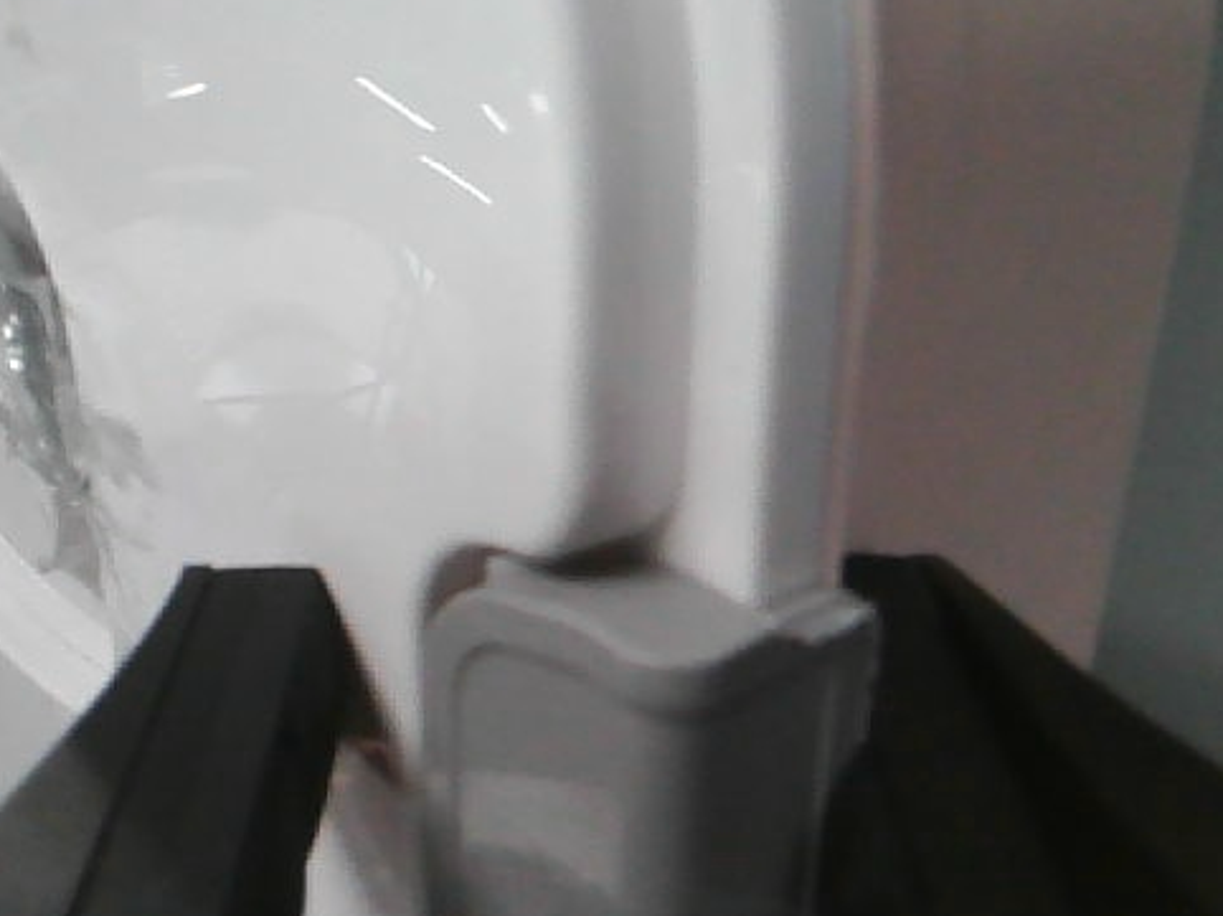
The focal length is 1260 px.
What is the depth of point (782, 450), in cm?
8.1
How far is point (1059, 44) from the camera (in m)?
0.094
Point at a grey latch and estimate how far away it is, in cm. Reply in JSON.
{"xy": [640, 737], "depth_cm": 7.7}
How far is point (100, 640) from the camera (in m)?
0.186
